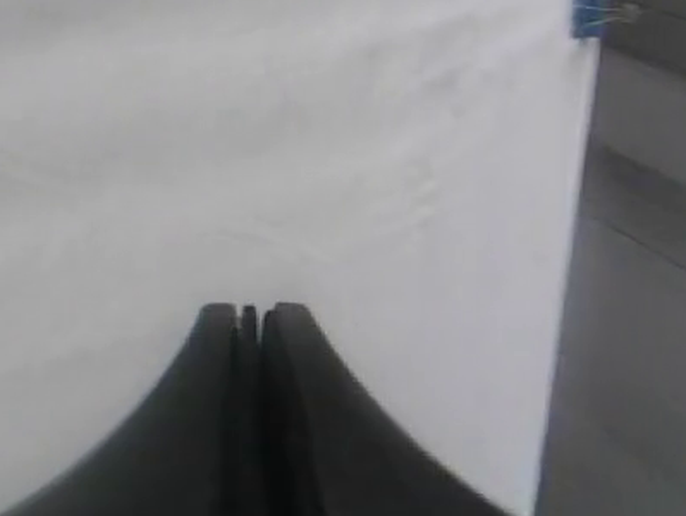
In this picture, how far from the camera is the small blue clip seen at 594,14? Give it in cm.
Roughly 96.2 cm from the viewpoint.
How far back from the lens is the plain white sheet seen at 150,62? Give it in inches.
The depth is 28.5 in.
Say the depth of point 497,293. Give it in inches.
Its depth is about 42.2 in.
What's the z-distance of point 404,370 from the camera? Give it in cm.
It's 104.9 cm away.
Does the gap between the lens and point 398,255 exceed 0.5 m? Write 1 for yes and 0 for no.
1
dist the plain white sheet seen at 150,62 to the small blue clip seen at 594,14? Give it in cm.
I get 51.9 cm.
